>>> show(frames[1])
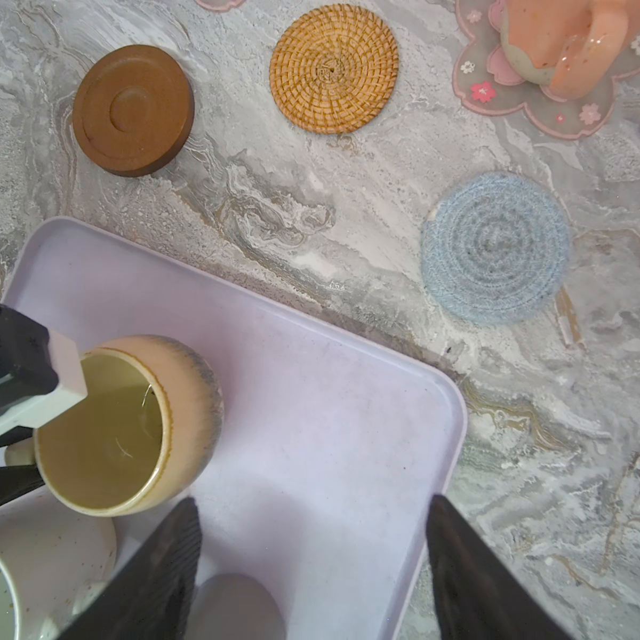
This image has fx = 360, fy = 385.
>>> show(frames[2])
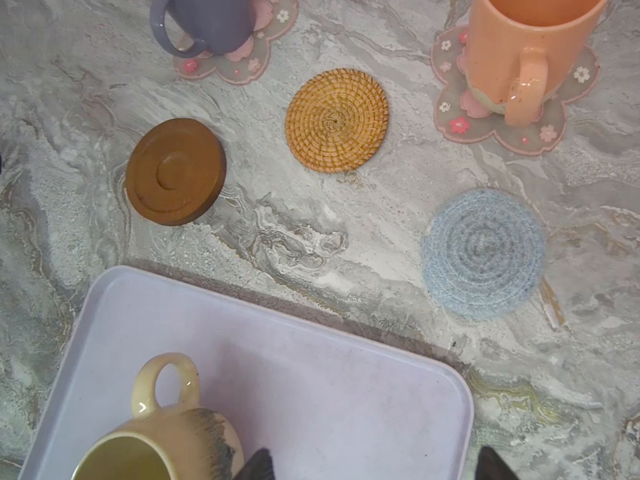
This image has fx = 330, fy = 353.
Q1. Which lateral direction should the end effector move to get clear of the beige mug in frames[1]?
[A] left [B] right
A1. [A]

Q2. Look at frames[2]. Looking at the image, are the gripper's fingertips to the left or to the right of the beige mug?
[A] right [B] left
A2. [A]

